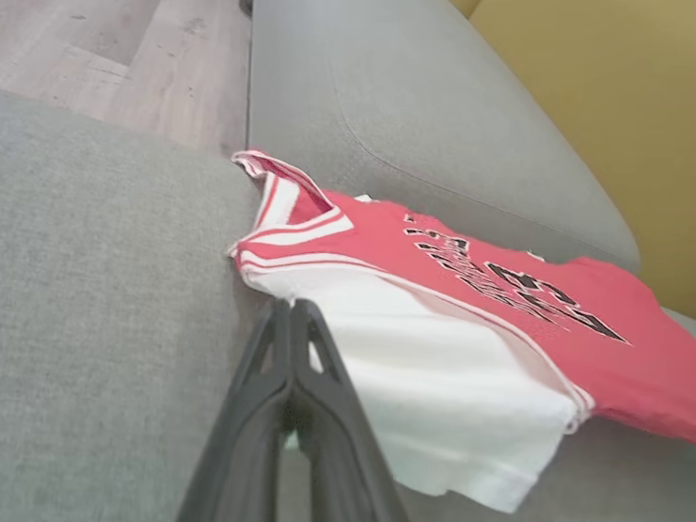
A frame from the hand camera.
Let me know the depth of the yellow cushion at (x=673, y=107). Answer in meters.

0.833 m.

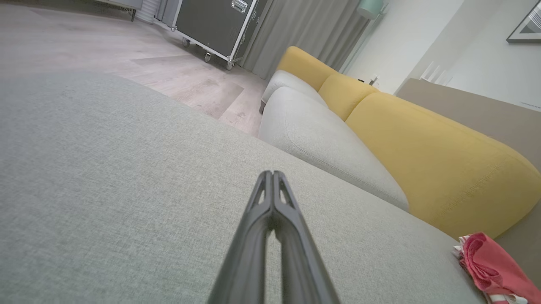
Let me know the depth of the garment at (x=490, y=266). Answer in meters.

0.351 m.

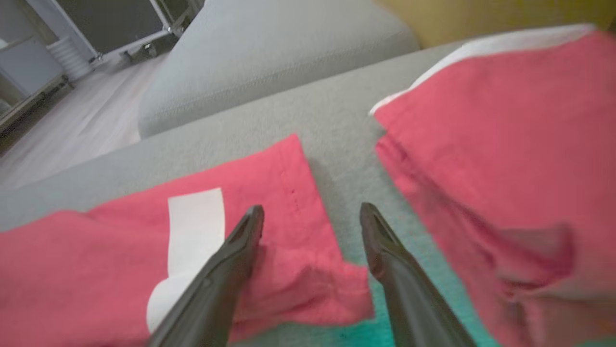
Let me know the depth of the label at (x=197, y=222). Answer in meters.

0.103 m.

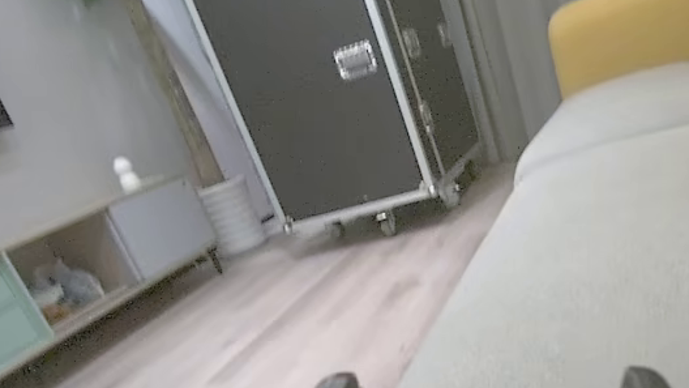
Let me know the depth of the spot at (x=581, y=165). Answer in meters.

1.214 m.

